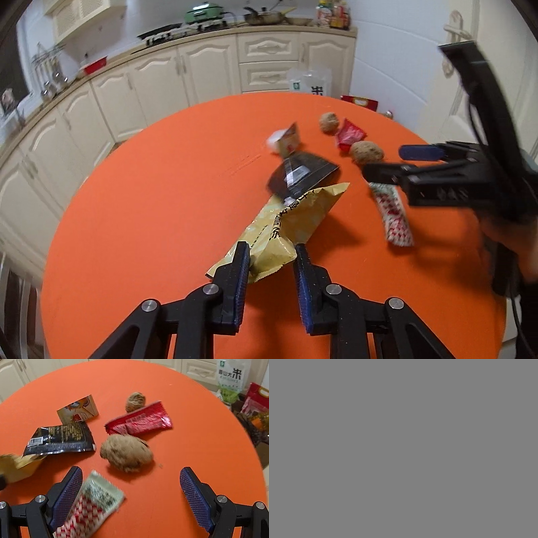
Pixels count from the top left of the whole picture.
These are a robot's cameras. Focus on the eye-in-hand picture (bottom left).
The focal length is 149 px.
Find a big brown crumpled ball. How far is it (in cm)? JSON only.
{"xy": [127, 453], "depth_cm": 12.7}
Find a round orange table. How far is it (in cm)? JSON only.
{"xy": [179, 514], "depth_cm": 10.3}
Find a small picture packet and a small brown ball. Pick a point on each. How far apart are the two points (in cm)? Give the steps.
Small picture packet: pixel (78, 412), depth ≈ 18.4 cm
Small brown ball: pixel (134, 401), depth ≈ 17.6 cm
Difference across the image ≈ 7.3 cm
Depth difference = 18.4 - 17.6 = 0.8 cm
Distance = √(difference across the image² + depth difference²) = √(7.3² + 0.8²) = 7.3 cm
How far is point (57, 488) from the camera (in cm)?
8.0
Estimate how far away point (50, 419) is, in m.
0.204
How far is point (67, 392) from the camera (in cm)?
24.7
